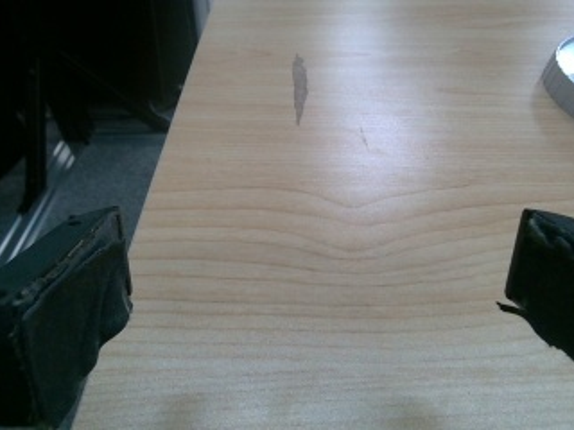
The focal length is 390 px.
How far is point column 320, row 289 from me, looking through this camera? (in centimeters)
14.5 centimeters or so.
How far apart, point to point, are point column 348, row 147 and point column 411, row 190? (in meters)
About 0.042 meters, straight-line.
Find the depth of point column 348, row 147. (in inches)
Point column 348, row 147 sits about 8.2 inches away.
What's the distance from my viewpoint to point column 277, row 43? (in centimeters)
It's 29.9 centimeters away.
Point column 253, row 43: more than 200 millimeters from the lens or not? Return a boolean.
True
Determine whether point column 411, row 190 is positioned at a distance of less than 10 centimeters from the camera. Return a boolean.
False
